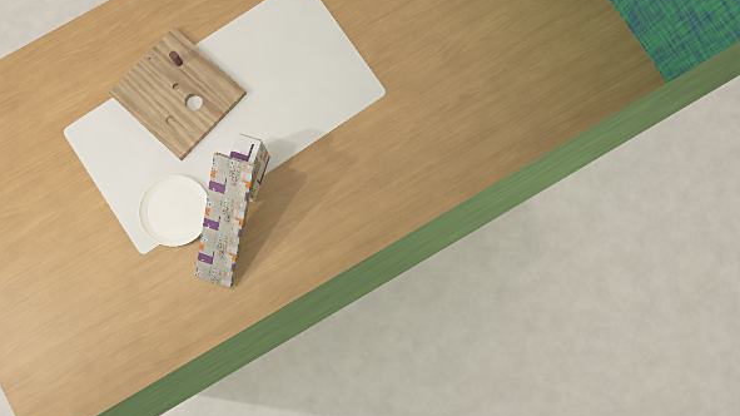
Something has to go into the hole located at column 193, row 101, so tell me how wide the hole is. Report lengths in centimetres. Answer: 4
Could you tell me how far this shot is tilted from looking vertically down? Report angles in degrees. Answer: 12
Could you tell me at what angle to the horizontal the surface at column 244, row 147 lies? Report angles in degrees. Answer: 0
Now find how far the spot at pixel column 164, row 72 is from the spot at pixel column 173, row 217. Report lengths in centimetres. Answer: 30
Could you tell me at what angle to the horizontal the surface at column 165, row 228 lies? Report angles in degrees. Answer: 0
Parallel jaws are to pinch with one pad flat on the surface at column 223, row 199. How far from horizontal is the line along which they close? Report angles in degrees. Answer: 60
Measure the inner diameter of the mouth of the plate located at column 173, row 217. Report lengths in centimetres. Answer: 14
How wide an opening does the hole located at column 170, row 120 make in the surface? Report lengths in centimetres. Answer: 2
